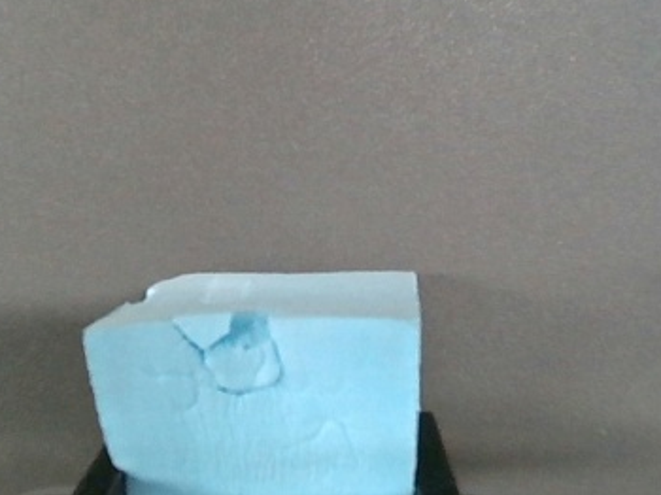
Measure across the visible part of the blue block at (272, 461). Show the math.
Physical span: about 5.5 cm
Edge pixels: (116, 461), (414, 461)
Span in pixels = 414 - 116 = 298 px
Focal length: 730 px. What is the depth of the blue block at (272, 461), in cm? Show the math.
Distance = focal length * physical span / span in pixels = 730 * 5.5 / 298 = 13.5 cm
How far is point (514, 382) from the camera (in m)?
0.198
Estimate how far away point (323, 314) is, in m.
0.128
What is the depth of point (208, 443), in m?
0.131
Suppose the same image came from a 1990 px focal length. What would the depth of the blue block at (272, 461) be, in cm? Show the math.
Distance = focal length * physical span / span in pixels = 1990 * 5.5 / 298 = 36.7 cm
